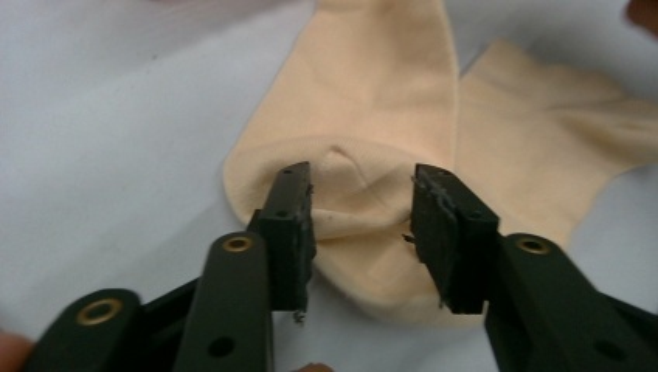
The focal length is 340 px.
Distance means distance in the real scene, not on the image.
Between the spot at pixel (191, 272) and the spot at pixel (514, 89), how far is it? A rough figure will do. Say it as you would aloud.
Seventeen centimetres.
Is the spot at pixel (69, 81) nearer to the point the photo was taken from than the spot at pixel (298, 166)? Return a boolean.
False
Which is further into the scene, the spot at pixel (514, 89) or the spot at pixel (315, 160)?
The spot at pixel (514, 89).
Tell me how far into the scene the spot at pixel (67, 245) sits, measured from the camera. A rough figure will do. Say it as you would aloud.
Ten centimetres.
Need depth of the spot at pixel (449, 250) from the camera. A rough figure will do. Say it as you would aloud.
Eight centimetres.
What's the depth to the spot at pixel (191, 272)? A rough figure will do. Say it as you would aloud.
Eleven centimetres.
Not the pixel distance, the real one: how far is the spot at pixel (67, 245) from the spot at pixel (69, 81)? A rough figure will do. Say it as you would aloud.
Seven centimetres.
